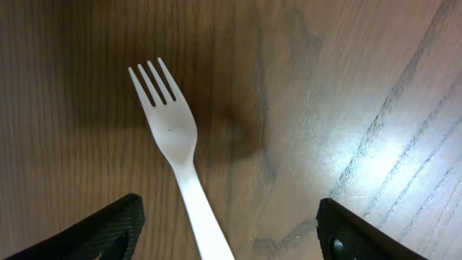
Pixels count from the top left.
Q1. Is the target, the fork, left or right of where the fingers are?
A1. Left.

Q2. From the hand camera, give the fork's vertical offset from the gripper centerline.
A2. Up 2.1 cm.

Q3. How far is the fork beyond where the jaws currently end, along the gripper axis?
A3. 5.0 cm.

